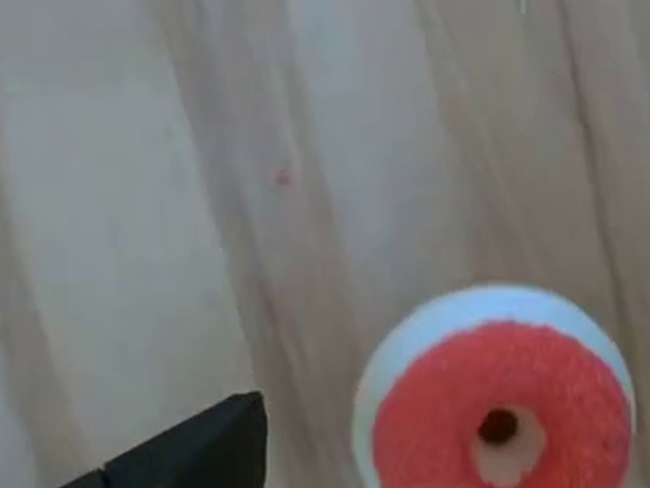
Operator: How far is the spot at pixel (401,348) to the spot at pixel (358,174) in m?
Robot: 0.036
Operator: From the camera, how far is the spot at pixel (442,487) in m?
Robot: 0.103
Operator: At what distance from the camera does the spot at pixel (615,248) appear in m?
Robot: 0.119
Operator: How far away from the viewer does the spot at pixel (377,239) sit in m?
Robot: 0.125
